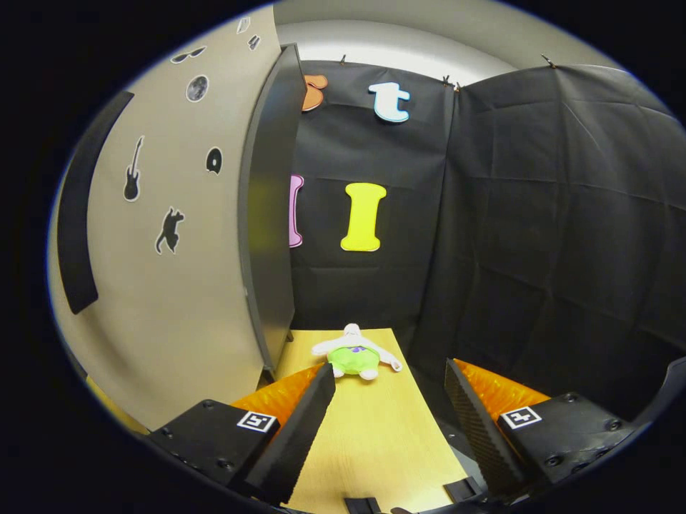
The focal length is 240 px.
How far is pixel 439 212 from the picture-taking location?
958 mm

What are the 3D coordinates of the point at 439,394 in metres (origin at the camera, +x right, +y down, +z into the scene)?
(0.484, 0.862, 0.961)

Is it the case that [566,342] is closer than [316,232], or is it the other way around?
[566,342]

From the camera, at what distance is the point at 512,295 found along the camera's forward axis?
62.4 cm

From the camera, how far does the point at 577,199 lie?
0.379 m

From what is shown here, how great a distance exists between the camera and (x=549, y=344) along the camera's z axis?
0.460 meters

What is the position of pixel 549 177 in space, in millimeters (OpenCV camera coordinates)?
(634, -303, 461)

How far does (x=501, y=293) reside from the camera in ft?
2.203

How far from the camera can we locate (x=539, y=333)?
1.646 ft

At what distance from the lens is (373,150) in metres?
0.853

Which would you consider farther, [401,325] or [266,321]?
[401,325]

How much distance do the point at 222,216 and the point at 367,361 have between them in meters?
0.515

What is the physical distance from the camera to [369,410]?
0.448 meters

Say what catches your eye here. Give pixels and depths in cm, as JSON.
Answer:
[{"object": "open cabinet door", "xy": [271, 214], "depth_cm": 49.7}, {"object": "plush toy", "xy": [355, 355], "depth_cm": 55.9}]

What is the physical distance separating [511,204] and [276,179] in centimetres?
74.3

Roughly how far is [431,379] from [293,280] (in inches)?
37.19

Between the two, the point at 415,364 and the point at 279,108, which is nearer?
the point at 279,108

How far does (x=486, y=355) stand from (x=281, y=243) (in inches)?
35.24
